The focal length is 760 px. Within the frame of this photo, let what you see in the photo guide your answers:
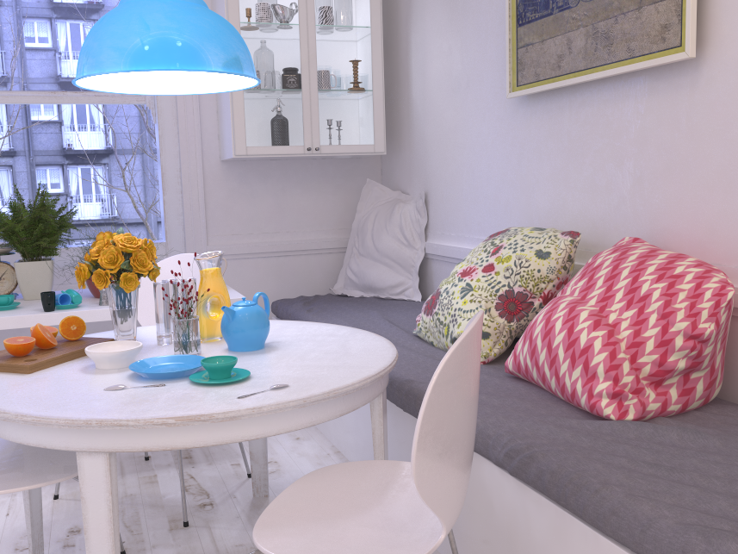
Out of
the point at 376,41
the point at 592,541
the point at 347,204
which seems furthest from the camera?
the point at 347,204

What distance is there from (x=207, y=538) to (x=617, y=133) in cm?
185

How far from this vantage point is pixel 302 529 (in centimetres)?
145

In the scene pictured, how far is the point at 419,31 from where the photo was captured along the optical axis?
3869 millimetres

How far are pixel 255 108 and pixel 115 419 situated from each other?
254 centimetres

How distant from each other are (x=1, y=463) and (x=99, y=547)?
1.49ft

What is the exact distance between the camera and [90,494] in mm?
1595

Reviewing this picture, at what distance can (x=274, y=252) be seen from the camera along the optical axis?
14.1 ft

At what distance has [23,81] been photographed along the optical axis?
3919 millimetres

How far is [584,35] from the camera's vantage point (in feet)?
8.31

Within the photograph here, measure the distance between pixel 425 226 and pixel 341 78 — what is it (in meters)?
0.88

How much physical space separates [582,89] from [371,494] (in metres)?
1.69

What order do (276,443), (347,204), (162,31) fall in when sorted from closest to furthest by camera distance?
(162,31) → (276,443) → (347,204)

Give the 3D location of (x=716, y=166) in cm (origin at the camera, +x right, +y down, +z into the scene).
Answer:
(96, -30, 213)

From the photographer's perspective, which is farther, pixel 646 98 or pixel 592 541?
pixel 646 98

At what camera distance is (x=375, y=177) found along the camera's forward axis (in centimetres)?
449

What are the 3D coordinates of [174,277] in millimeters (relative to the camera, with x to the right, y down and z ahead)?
(-752, 3, 2936)

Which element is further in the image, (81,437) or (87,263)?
(87,263)

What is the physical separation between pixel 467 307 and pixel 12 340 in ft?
4.61

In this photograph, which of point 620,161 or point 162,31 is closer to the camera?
point 162,31

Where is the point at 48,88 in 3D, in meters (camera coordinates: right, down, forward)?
(-1.67, -0.98, 3.96)

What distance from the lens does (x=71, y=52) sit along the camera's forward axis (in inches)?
157

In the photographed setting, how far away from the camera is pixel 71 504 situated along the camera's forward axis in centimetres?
267
